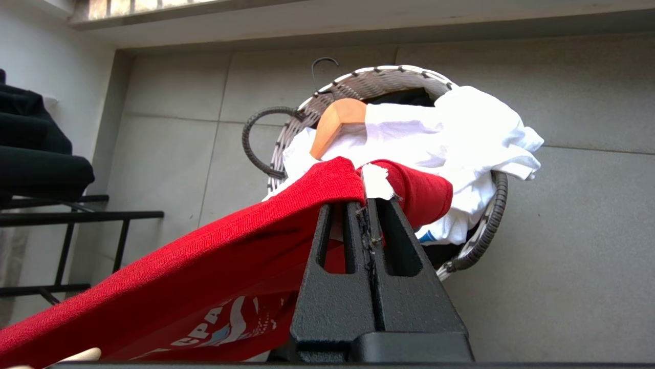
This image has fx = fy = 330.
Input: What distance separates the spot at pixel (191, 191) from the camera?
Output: About 1241 millimeters
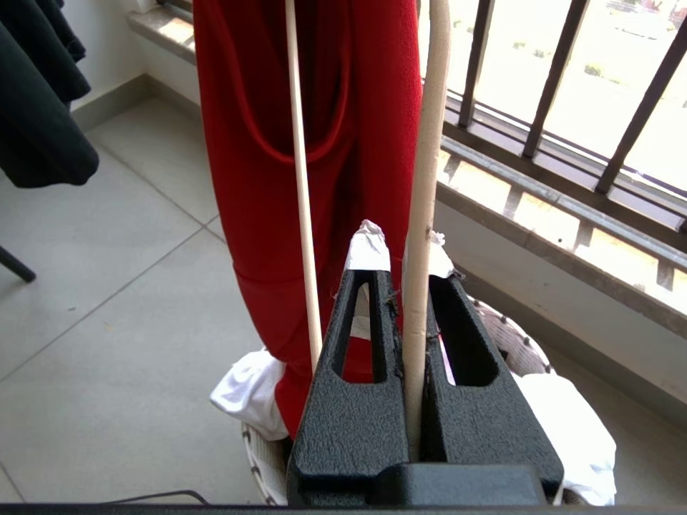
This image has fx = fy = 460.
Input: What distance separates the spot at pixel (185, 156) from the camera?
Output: About 1419 millimeters
